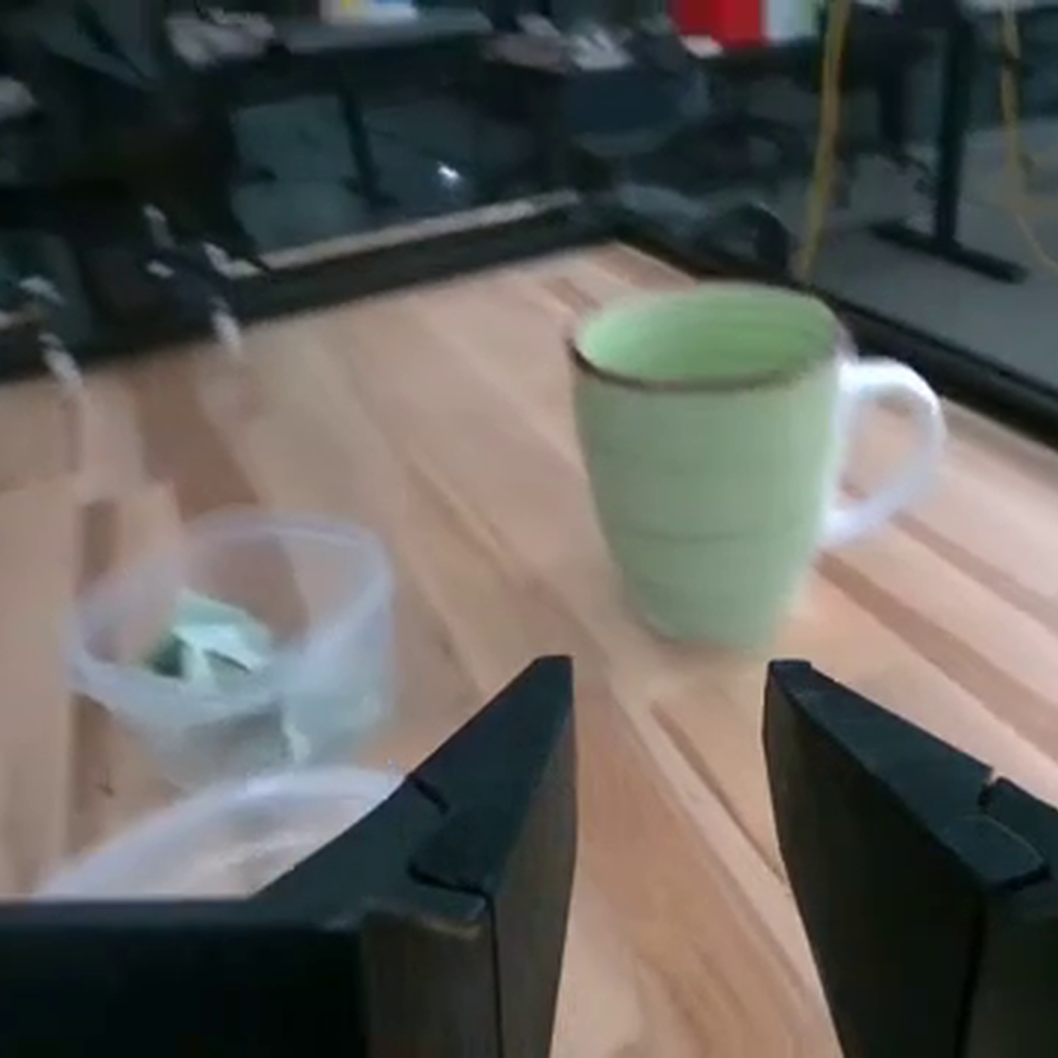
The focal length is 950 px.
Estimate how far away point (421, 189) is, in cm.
354.1
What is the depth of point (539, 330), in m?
0.610
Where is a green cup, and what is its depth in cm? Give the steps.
Position in the image: (736, 518)
Edges: (604, 309), (827, 546)
Span in pixels = sqrt((827 - 604)^2 + (546 - 309)^2) = 325 px
True span: about 11.2 cm
Depth = focal length * true span / span in pixels = 950 * 11.2 / 325 = 32.7 cm
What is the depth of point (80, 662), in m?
0.257
